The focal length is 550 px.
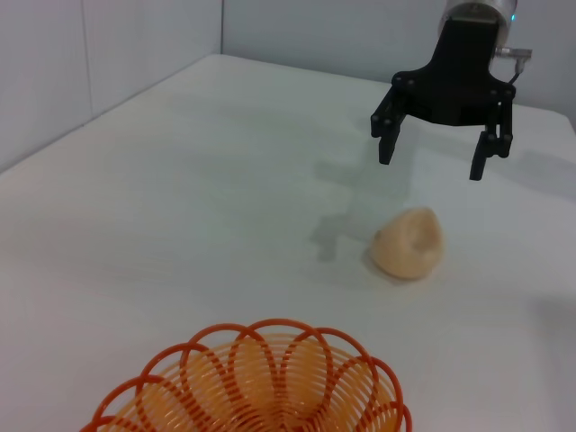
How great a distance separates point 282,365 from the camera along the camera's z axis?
341 millimetres

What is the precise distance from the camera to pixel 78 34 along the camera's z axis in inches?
22.66

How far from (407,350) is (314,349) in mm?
69

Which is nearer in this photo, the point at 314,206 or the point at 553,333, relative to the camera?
the point at 553,333

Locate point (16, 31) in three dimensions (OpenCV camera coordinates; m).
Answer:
(-0.234, -0.165, 0.488)

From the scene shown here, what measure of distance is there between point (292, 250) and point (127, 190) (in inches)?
6.88

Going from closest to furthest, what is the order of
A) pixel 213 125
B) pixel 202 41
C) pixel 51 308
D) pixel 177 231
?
pixel 51 308 → pixel 177 231 → pixel 213 125 → pixel 202 41

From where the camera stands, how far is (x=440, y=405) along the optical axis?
34.0 cm

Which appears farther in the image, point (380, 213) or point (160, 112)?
point (160, 112)

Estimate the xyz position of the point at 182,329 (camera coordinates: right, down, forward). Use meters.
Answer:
(-0.067, 0.075, 0.371)

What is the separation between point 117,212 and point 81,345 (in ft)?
0.528

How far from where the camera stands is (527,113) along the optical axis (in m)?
0.848

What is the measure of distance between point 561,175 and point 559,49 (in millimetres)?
282

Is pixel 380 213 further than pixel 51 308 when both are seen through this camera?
Yes

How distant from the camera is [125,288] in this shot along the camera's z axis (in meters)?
0.401

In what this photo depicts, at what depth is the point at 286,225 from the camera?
49.8 centimetres

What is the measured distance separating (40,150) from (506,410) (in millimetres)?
483

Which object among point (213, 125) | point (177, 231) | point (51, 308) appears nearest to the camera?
point (51, 308)

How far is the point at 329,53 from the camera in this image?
35.66 inches

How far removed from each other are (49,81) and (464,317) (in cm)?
44.5

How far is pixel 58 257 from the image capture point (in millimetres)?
424

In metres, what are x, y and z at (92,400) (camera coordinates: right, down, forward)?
(-0.109, 0.104, 0.317)

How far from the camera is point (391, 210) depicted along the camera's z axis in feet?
1.779
